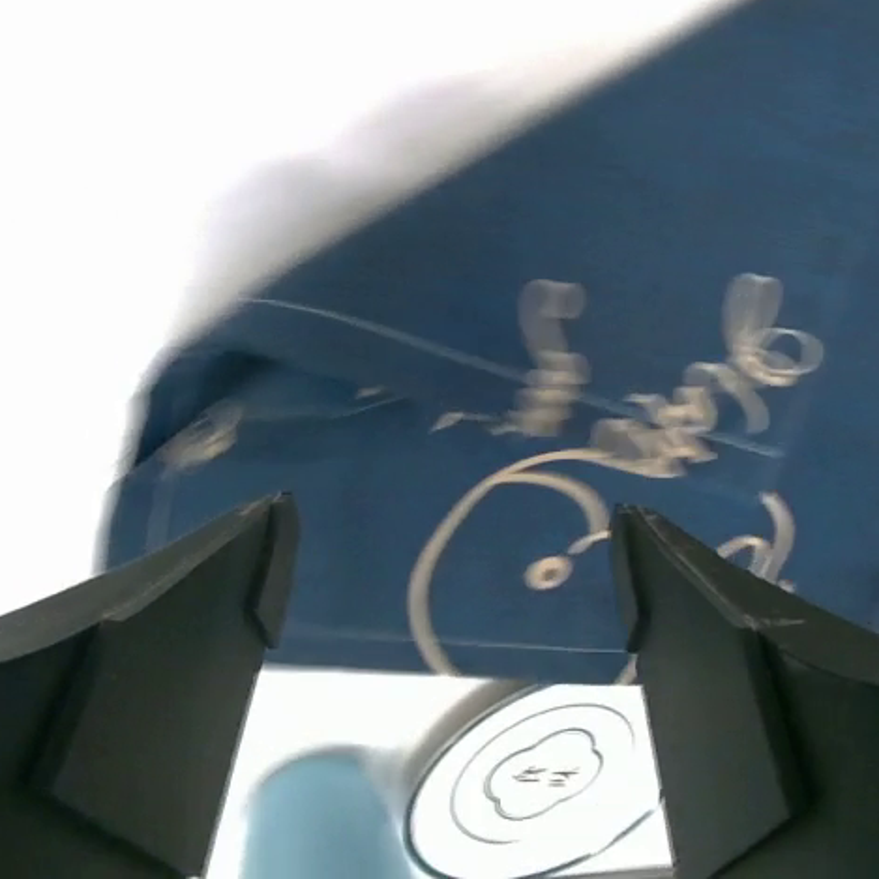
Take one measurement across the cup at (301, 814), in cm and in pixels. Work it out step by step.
Actual size ≈ 7.0 cm
Edge pixels: (248, 814), (390, 814)
Size in pixels = 390 − 248 = 142 px
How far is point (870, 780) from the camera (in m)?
0.06
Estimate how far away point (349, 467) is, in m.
0.29
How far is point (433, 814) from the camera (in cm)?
42.2
